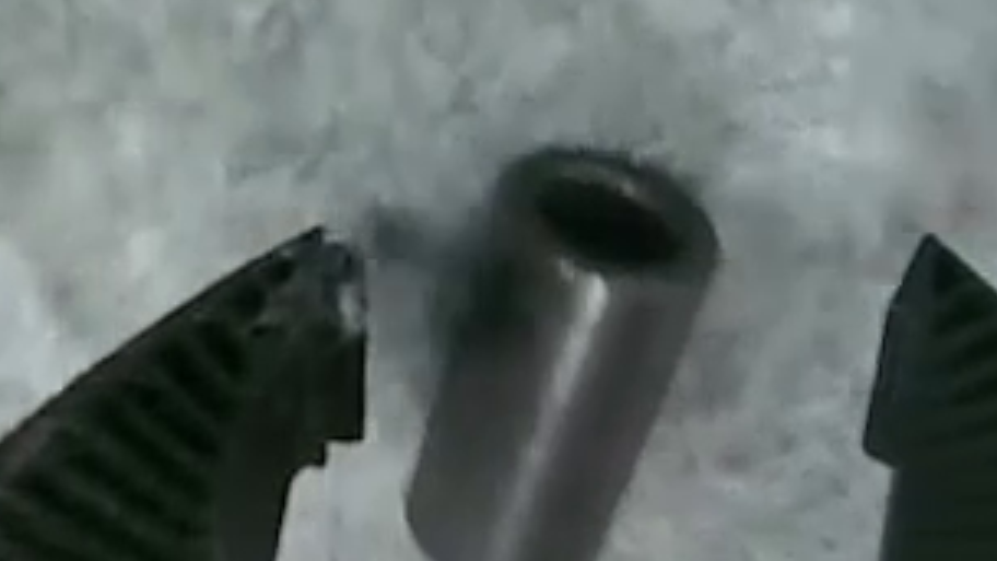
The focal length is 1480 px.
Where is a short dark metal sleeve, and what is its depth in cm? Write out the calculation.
Pixel: (555, 372)
Edges: (444, 329), (658, 413)
Size in the image = sqrt((658 - 444)**2 + (413 - 329)**2) = 230 px
Actual size ~ 1.8 cm
Distance from the camera = focal length * actual size / size in the image = 1480 * 1.8 / 230 = 11.6 cm
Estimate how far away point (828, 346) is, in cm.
12.9
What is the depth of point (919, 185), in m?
0.121
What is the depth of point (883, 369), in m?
0.113
